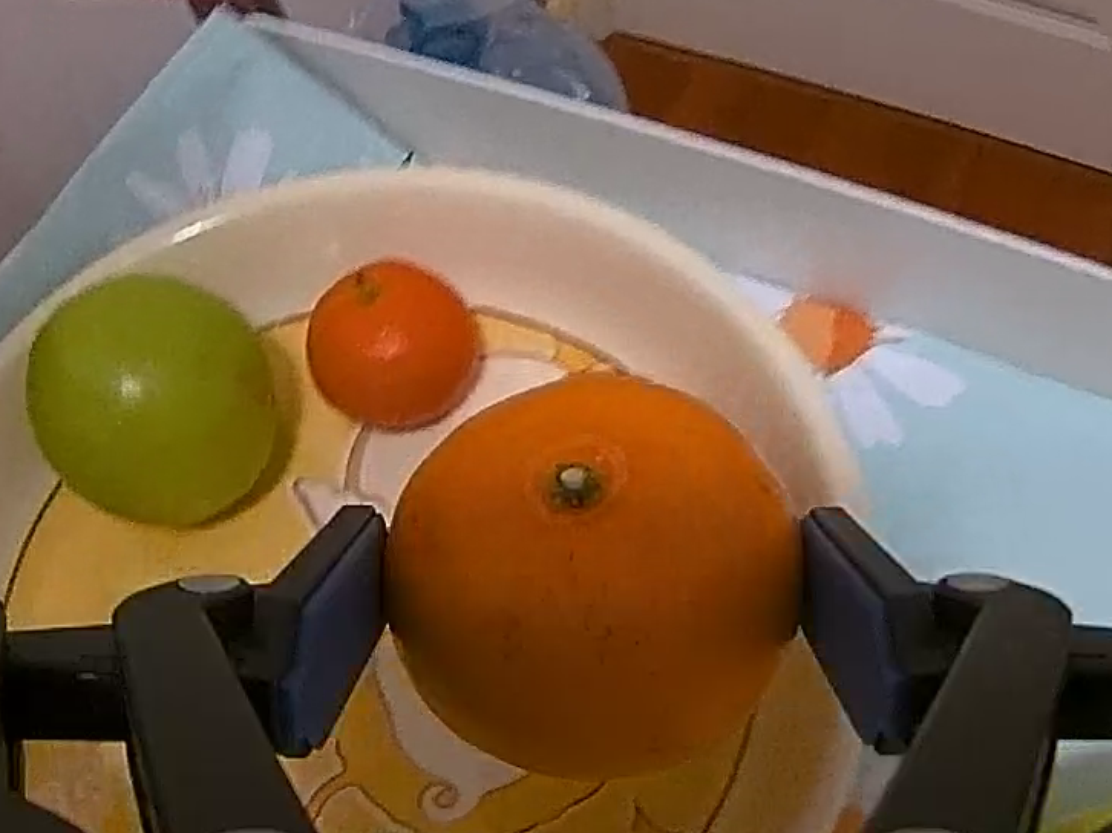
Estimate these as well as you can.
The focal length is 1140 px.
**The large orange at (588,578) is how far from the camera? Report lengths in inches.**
4.7 in

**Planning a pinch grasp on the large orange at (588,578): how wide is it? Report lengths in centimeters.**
4.8 cm

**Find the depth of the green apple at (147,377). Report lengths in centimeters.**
20.8 cm

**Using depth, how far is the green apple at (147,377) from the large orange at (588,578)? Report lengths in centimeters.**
12.4 cm

